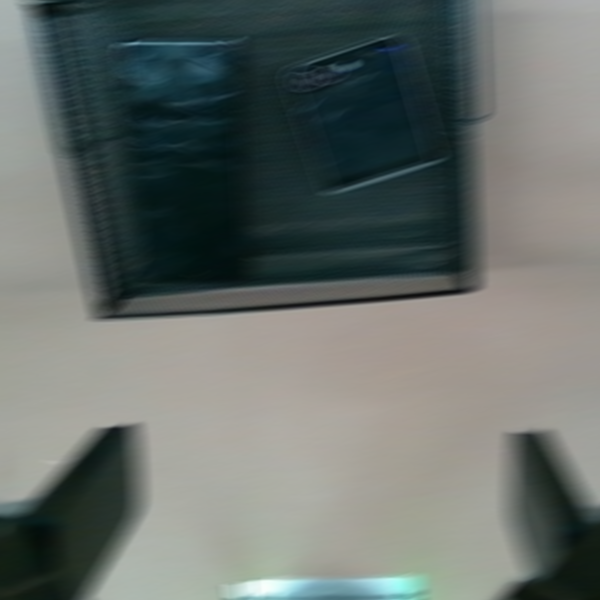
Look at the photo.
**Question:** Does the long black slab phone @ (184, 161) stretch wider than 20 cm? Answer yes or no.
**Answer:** No

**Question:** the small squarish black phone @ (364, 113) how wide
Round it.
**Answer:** 8 cm

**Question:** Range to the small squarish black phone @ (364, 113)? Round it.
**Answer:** 41 cm

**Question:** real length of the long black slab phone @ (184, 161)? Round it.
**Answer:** 15 cm

